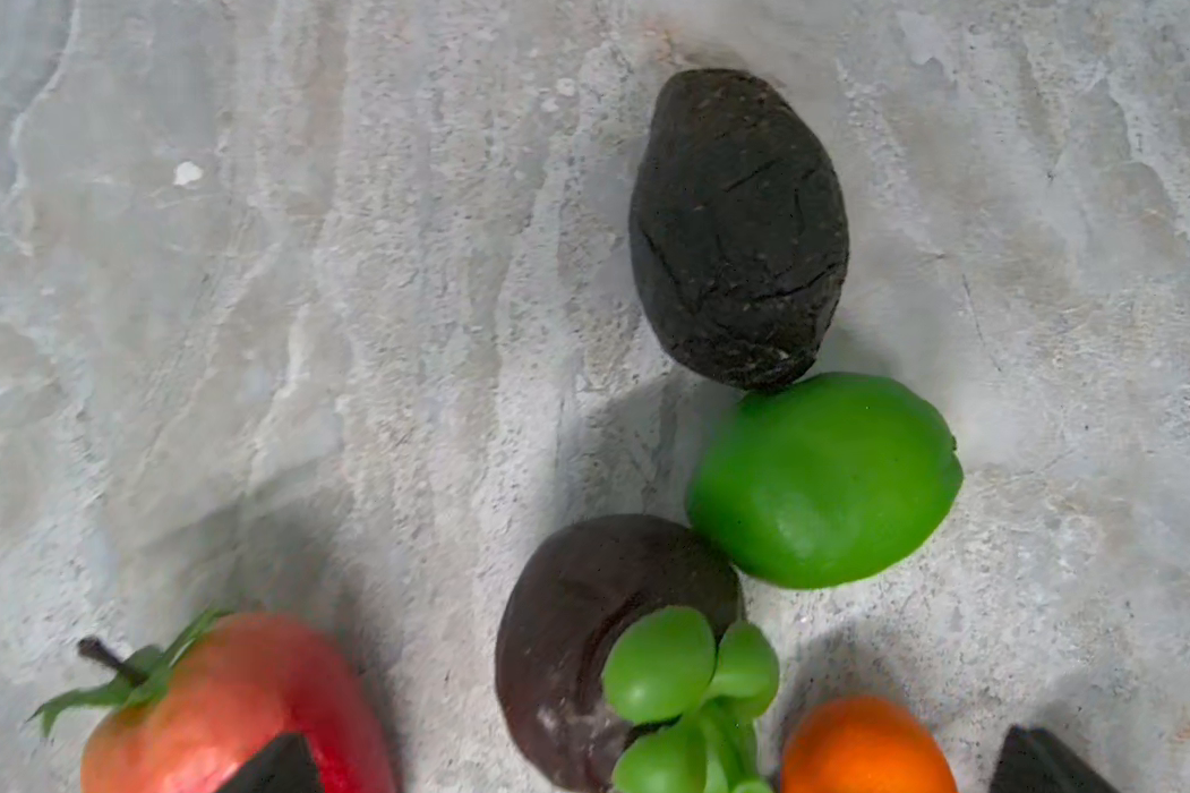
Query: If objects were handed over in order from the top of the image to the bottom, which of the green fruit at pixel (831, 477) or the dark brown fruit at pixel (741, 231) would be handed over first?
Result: The dark brown fruit
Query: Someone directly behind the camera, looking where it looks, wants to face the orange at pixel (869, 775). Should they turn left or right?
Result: Right
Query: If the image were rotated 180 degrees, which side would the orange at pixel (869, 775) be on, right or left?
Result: Left
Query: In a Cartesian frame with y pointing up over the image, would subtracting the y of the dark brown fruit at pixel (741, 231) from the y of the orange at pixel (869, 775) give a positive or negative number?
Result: Negative
